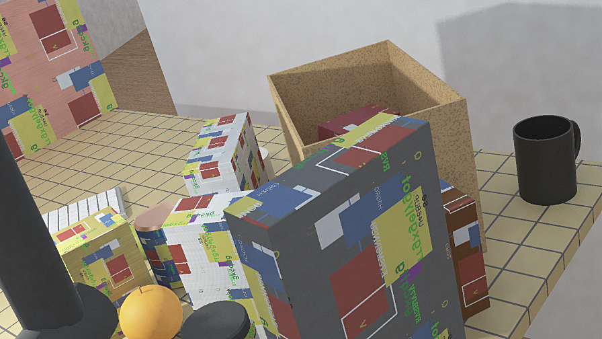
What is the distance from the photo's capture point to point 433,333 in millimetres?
613

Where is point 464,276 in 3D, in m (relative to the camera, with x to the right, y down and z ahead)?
(0.183, 0.119, 0.734)

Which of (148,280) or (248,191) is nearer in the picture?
(248,191)

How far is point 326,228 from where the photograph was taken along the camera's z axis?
0.49 m

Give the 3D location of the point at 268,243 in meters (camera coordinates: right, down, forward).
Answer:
(-0.023, 0.052, 0.464)

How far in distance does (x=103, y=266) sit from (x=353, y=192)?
1.518 feet

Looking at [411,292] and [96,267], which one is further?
[96,267]

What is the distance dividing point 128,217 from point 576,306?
0.95m

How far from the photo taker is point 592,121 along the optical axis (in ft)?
3.86

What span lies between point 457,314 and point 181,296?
44.7 cm

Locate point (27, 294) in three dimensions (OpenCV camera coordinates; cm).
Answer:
(-24.0, 10.9, 57.6)

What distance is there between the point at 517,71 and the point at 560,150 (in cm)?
38.1

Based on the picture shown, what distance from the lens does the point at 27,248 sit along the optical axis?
56.4cm

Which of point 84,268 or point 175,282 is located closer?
point 84,268

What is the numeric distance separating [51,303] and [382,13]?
0.96 metres

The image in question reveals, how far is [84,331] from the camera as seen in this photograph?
0.61 meters

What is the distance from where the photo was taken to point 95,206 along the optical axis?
1.24 metres

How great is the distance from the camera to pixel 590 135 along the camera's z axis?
119.4 centimetres

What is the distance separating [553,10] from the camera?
1122 mm

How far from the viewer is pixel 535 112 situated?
4.070ft

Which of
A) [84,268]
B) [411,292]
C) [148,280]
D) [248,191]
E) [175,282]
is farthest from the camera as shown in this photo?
[175,282]

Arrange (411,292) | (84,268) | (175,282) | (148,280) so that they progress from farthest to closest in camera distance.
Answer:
(175,282), (148,280), (84,268), (411,292)

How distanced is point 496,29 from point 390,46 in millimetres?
300
